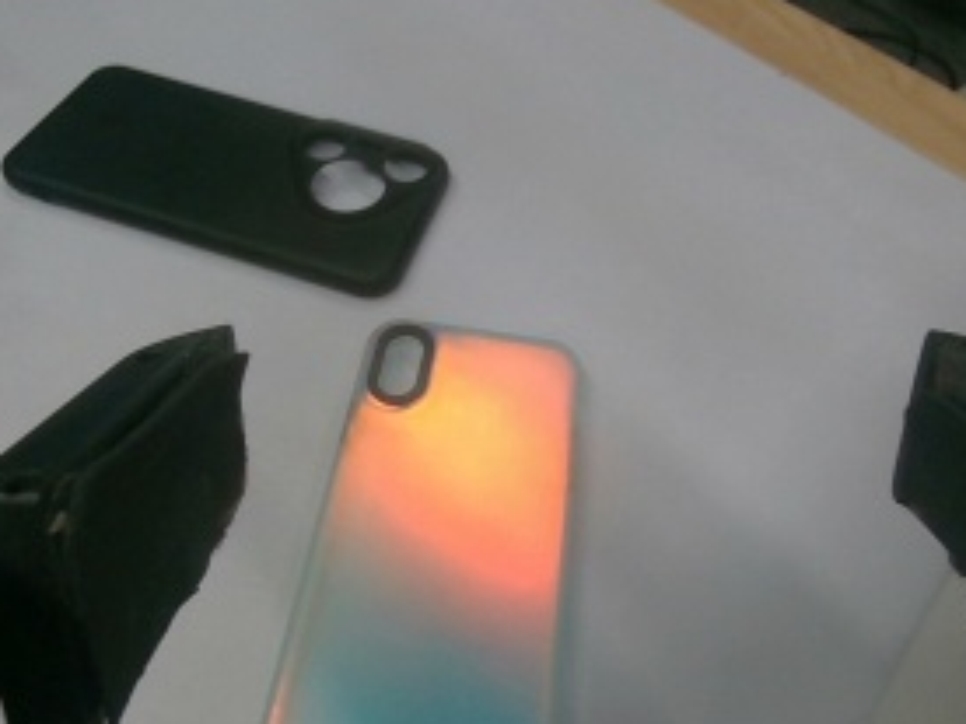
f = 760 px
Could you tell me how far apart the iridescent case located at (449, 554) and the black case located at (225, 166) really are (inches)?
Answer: ~6.9 in
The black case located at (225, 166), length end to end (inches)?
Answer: I'd say 6.4 in.
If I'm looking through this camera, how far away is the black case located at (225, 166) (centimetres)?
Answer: 29.8 cm from the camera.
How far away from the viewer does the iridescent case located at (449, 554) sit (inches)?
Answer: Its depth is about 8.9 in.
